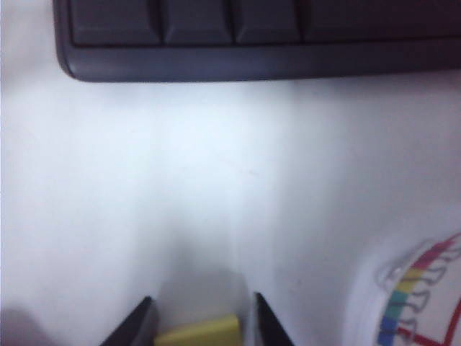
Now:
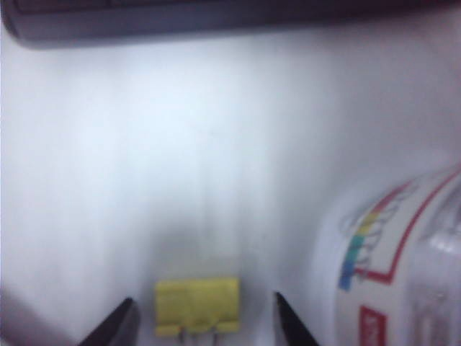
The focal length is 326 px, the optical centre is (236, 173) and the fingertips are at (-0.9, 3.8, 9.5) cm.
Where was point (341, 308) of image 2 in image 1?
out of view
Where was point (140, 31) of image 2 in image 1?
[188, 72]
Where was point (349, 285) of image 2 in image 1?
[391, 344]
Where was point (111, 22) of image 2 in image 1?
[161, 62]
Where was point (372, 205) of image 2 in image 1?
[412, 260]
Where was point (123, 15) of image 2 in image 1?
[173, 56]
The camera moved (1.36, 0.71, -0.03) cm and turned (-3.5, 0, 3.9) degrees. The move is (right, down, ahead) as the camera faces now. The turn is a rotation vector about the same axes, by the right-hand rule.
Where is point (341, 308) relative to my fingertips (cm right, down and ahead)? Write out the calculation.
Match in image 1: out of view, so can't triangulate
Depth ≈ 9.6 cm
Right of the camera = (x − centre x) × depth ÷ focal length = (341 − 236) × 9.6 ÷ 326 = 3.1 cm
Down from the camera = (y − centre y) × depth ÷ focal length = (308 − 173) × 9.6 ÷ 326 = 4.0 cm
From the fingertips = (right, down, depth) − fingertips = (3.1, 4.0, 9.6) − (-0.9, 3.8, 9.5) = (4.0, 0.2, 0.1) cm
Would closing now pinch that exact spot? maybe
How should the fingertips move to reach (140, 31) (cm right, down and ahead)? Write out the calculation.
Match in image 1: (188, 72)
Lens distortion: small
Corrected for the turn = (188, 72) rotated by (3.5, 0, -3.9) degrees = (179, 53)
Shift in x = 179 − 140 = 39 px
Pixels from centre = 179 − 236 = -57 px
Depth = (focal length × move right − pixels from centre × move ahead) ÷ shift = (326 × 1.36 − (-57) × (-0.03)) ÷ 39 = (443.36 − 1.71) ÷ 39 = 441.65 ÷ 39 = 11.3 cm
Right of the camera = (x − centre x) × depth ÷ focal length = (140 − 236) × 11.3 ÷ 326 = -3.3 cm
Down from the camera = (y − centre y) × depth ÷ focal length = (31 − 173) × 11.3 ÷ 326 = -4.9 cm
From the fingertips = (right, down, depth) − fingertips = (-3.3, -4.9, 11.3) − (-0.9, 3.8, 9.5) = (-2.4, -8.7, 1.8) cm
Would closing now pinch that exact spot? no
